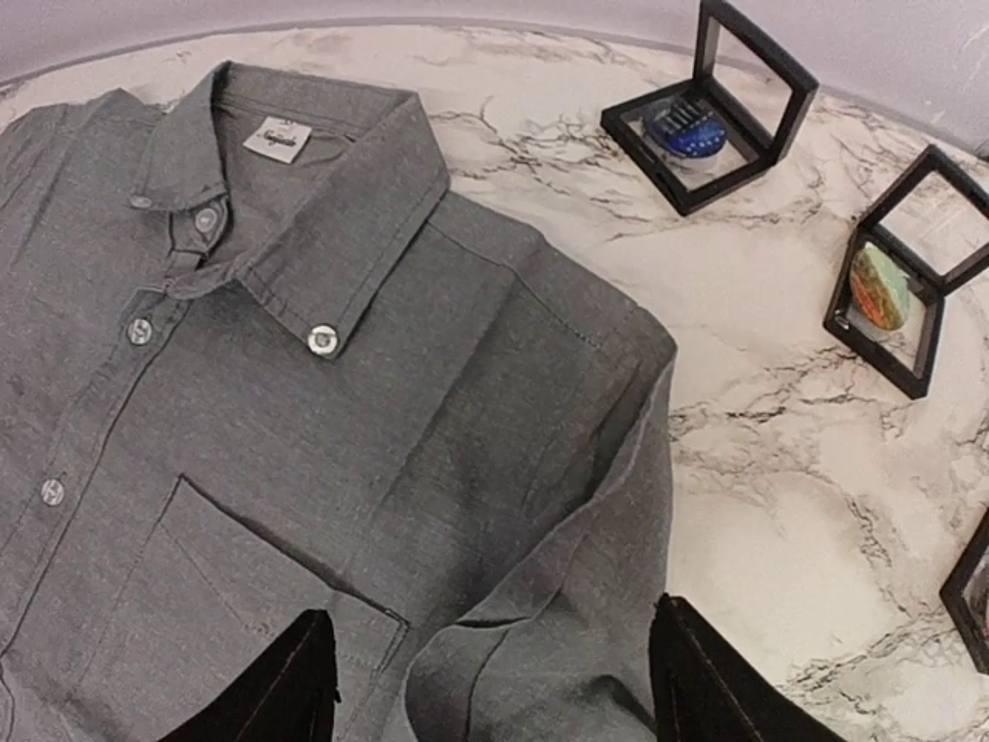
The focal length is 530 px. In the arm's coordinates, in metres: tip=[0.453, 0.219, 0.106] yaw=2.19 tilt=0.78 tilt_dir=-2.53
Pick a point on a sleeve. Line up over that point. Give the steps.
Sleeve: pixel (544, 663)
Where the gripper would land: (484, 601)
Gap right in the picture ≈ 0.021 m
Gap up in the picture ≈ -0.025 m
Picture right, in the arm's axes = (cos(yaw), sin(yaw)) = (cos(2.19), sin(2.19)) = (-0.580, 0.814)
Picture up, in the arm's axes = (-sin(yaw), cos(yaw)) = (-0.814, -0.580)
Move = gap right × picture right + gap up × picture up = 0.021 × (-0.580, 0.814) + (-0.025) × (-0.814, -0.580) = (0.008, 0.032) m
Target = tip + move = (0.453, 0.219) + (0.008, 0.032) = (0.461, 0.251) m
Distance to move = √(0.008² + 0.032²) = 0.033 m
Lined up to begin with (within 0.02 m)? 0.033 ≥ 0.02, so no
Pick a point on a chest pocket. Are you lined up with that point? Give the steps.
Chest pocket: pixel (210, 594)
Where the gripper would land: (484, 601)
Gap right in the picture ≈ -0.108 m
Gap up in the picture ≈ -0.007 m
Picture right, in the arm's axes = (cos(yaw), sin(yaw)) = (cos(2.19), sin(2.19)) = (-0.580, 0.814)
Picture up, in the arm's axes = (-sin(yaw), cos(yaw)) = (-0.814, -0.580)
Move = gap right × picture right + gap up × picture up = -0.108 × (-0.580, 0.814) + (-0.007) × (-0.814, -0.580) = (0.068, -0.084) m
Target = tip + move = (0.453, 0.219) + (0.068, -0.084) = (0.521, 0.135) m
Distance to move = √(0.068² + (-0.084)²) = 0.108 m
Lined up (within 0.02 m)? 0.108 ≥ 0.02, so no
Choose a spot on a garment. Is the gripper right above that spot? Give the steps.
Garment: pixel (314, 382)
Where the gripper would land: (484, 601)
Gap right in the picture ≈ -0.068 m
Gap up in the picture ≈ 0.082 m
Picture right, in the arm's axes = (cos(yaw), sin(yaw)) = (cos(2.19), sin(2.19)) = (-0.580, 0.814)
Picture up, in the arm's axes = (-sin(yaw), cos(yaw)) = (-0.814, -0.580)
Move = gap right × picture right + gap up × picture up = -0.068 × (-0.580, 0.814) + 0.082 × (-0.814, -0.580) = (-0.027, -0.103) m
Target = tip + move = (0.453, 0.219) + (-0.027, -0.103) = (0.426, 0.116) m
Distance to move = √((-0.027)² + (-0.103)²) = 0.106 m
Lined up (within 0.02 m)? 0.106 ≥ 0.02, so no
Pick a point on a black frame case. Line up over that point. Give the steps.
Black frame case: pixel (764, 147)
Where the gripper would land: (484, 601)
Gap right in the picture ≈ 0.149 m
Gap up in the picture ≈ 0.204 m
Picture right, in the arm's axes = (cos(yaw), sin(yaw)) = (cos(2.19), sin(2.19)) = (-0.580, 0.814)
Picture up, in the arm's axes = (-sin(yaw), cos(yaw)) = (-0.814, -0.580)
Move = gap right × picture right + gap up × picture up = 0.149 × (-0.580, 0.814) + 0.204 × (-0.814, -0.580) = (-0.252, 0.003) m
Target = tip + move = (0.453, 0.219) + (-0.252, 0.003) = (0.201, 0.222) m
Distance to move = √((-0.252)² + 0.003²) = 0.252 m
Lined up to begin with (within 0.02 m)? 0.252 ≥ 0.02, so no
